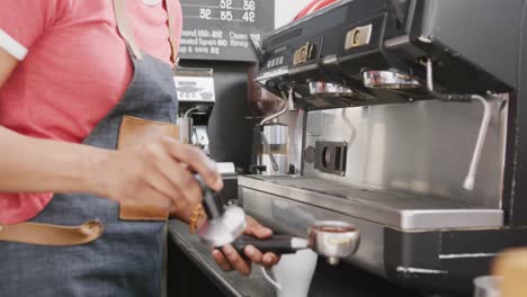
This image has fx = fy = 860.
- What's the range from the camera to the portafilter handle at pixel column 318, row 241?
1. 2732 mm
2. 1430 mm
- 2
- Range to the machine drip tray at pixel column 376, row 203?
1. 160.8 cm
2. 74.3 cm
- 1
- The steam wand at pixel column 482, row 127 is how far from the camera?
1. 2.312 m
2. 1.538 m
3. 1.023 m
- 2
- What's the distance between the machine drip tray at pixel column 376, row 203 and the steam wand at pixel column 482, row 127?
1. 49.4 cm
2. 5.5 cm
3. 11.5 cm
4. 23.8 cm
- 4
